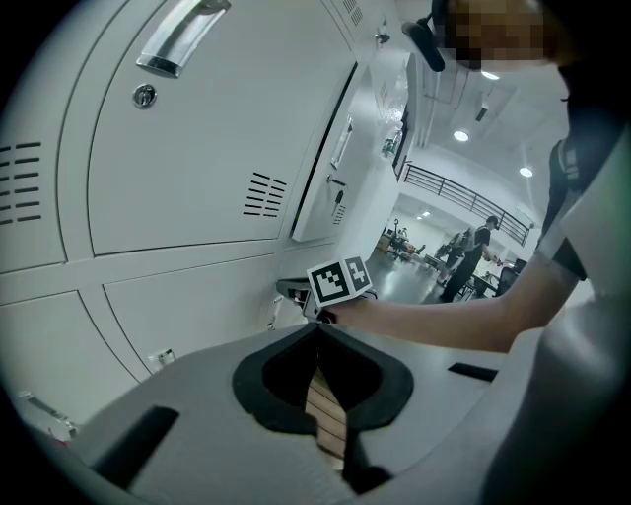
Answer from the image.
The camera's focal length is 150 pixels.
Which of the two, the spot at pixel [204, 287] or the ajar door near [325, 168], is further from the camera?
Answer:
the ajar door near [325, 168]
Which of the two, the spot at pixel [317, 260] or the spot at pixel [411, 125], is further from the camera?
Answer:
the spot at pixel [411, 125]
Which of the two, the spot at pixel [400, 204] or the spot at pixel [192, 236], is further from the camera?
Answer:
the spot at pixel [400, 204]
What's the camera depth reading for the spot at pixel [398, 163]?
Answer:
418 centimeters
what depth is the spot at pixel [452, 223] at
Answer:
408 centimeters
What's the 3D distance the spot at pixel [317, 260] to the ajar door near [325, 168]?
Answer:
31 centimeters
